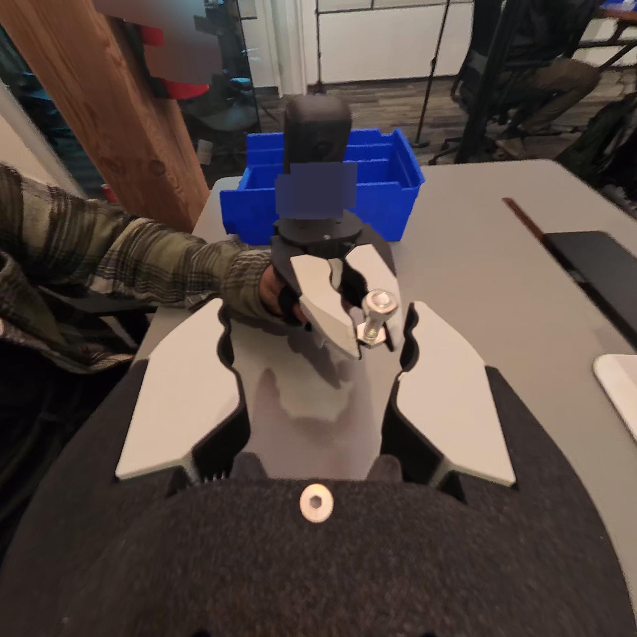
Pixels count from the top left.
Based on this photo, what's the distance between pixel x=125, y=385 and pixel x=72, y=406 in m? 0.34 m
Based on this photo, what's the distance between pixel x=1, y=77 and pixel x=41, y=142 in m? 1.99 m
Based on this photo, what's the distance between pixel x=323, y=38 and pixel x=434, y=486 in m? 5.19 m
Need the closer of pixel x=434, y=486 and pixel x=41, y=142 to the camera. pixel x=434, y=486
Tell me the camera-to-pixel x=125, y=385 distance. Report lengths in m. 0.08 m
